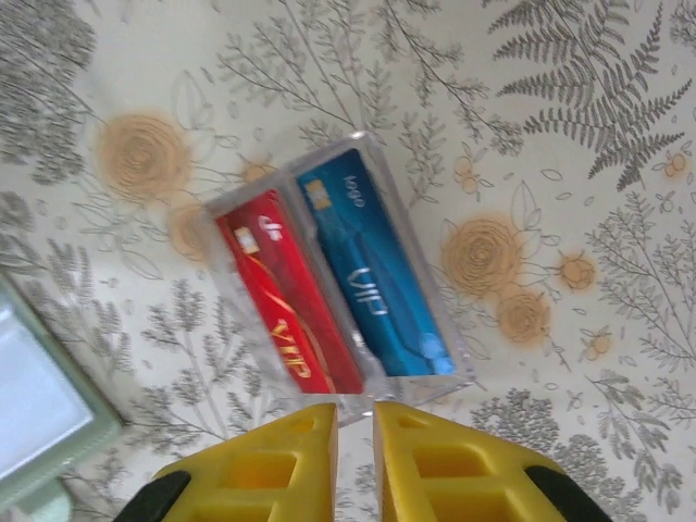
(1) Which way should the wrist shift in the image, left or right, to go from hovering above the red card at pixel (257, 228) to hovering above the blue credit card at pixel (365, 256)? Answer in JSON.
Solution: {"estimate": "right"}
(2) If a card slides sideways across the lens and the blue credit card at pixel (365, 256) is still visible after the red card at pixel (257, 228) is hidden, which side did the card come from, right or left? Answer in JSON.
Solution: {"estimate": "left"}
